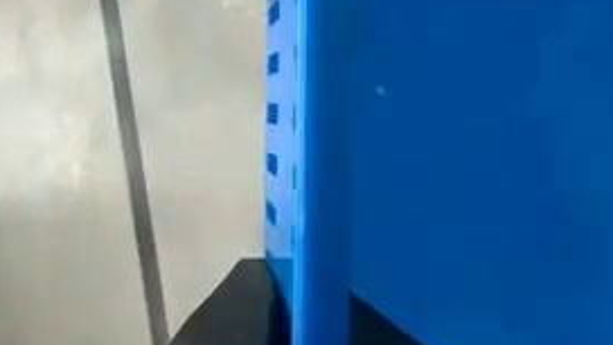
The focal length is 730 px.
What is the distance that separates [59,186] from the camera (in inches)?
83.58

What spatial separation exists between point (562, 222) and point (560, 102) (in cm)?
2.9

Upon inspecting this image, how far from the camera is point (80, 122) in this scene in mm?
2049

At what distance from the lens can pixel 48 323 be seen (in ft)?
7.28

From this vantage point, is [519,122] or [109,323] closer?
[519,122]

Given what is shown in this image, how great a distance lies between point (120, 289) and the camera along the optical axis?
198.5cm

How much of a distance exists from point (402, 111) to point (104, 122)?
1.90 meters

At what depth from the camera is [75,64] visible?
2.04 m

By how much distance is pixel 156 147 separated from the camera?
185.2 cm

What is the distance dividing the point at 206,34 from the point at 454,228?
160.3cm

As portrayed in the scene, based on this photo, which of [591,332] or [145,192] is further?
[145,192]

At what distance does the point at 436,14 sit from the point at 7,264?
7.918 feet

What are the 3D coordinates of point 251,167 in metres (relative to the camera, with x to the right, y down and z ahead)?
(-0.130, -0.010, 1.656)

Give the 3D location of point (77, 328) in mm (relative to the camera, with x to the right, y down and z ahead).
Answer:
(-687, 466, 2118)

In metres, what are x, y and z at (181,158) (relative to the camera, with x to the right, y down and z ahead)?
(-0.316, -0.034, 1.801)

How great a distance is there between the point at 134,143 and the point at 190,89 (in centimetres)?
26.0

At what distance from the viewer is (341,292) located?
71 mm

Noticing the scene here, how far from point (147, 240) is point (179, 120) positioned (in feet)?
1.12

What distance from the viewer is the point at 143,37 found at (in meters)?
1.86

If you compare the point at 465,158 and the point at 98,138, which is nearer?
the point at 465,158

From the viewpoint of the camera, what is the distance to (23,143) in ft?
7.31
